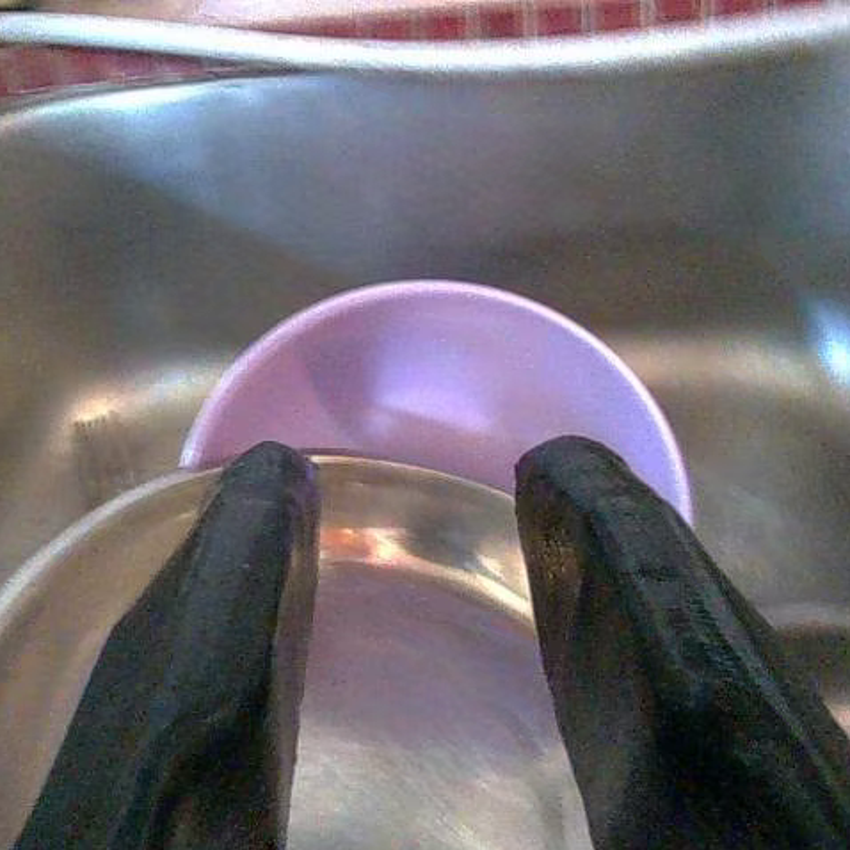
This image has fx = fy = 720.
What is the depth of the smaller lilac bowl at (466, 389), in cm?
21.0
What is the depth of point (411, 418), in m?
0.233
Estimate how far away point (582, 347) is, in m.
0.214
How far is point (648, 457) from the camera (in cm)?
21.3
